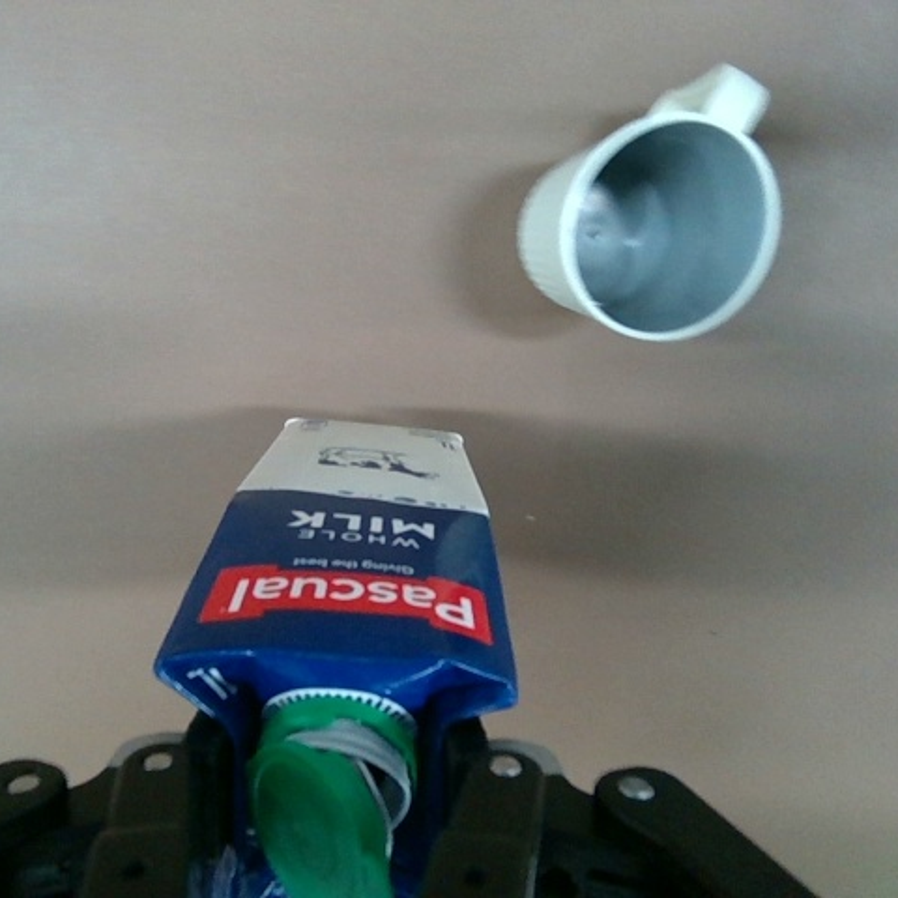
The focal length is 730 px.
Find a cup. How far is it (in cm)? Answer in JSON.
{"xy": [648, 234], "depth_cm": 36.2}
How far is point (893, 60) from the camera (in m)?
0.346
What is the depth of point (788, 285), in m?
0.373
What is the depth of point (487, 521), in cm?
19.6
